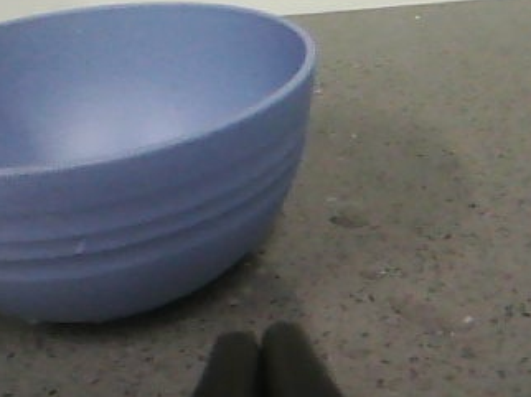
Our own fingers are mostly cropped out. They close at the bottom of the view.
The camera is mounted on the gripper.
- how far is the light blue bowl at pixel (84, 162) away from the gripper tips
(in mm) Reply in plain English.
- Distance from the claw tips to the light blue bowl is estimated at 88 mm.
